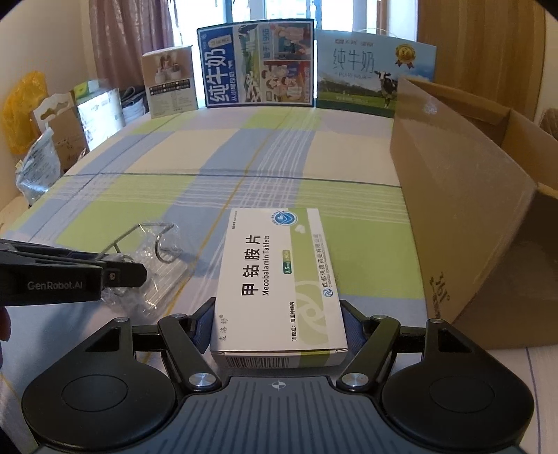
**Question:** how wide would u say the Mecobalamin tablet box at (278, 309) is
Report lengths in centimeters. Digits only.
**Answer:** 6.2

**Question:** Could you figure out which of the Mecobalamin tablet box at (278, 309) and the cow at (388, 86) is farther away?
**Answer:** cow

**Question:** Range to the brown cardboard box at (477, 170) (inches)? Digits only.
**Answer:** 4.3

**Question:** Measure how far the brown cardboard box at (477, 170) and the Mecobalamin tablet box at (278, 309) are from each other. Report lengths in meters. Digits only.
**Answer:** 0.133

